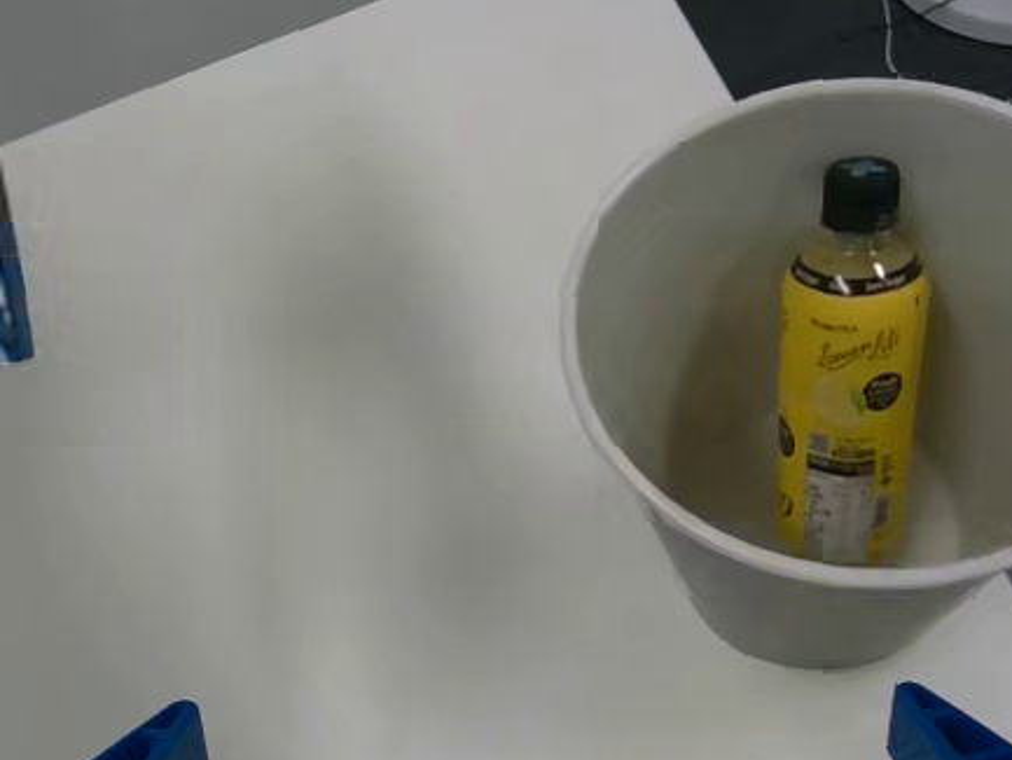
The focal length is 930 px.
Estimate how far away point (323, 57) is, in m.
0.80
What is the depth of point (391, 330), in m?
0.65
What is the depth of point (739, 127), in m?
0.37
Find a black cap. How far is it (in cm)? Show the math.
Pixel: (858, 195)
Edges: (823, 195), (898, 195)
Apparent span = 898 − 823 = 75 px
Physical span ≈ 3.0 cm
Depth = focal length × physical span / apparent span = 930 × 3.0 / 75 = 37.2 cm
